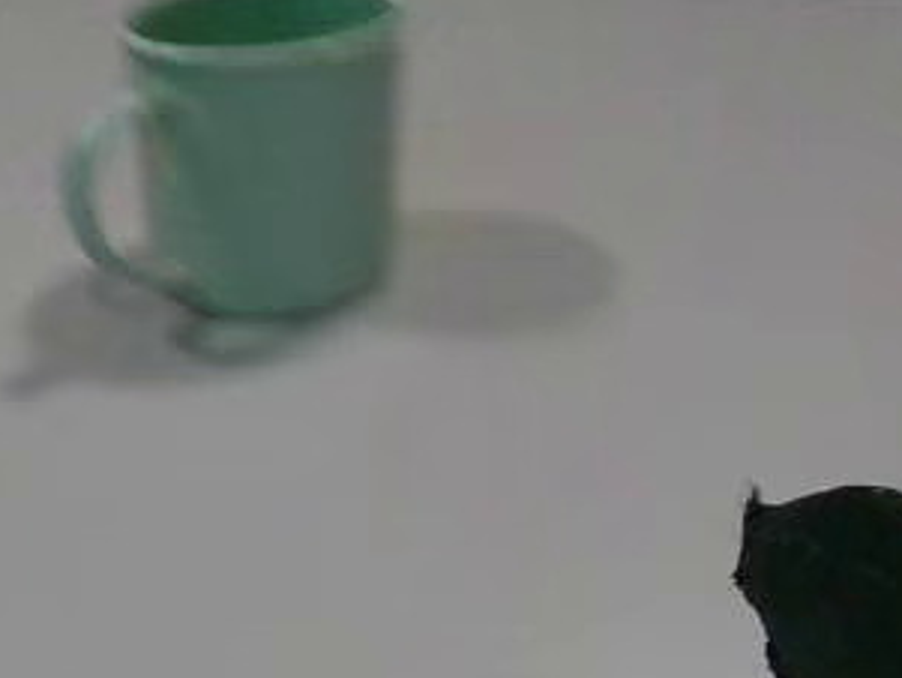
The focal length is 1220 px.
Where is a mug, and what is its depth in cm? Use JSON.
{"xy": [256, 148], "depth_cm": 30.8}
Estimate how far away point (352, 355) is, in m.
0.31
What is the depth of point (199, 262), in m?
0.33
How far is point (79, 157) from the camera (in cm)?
31.5
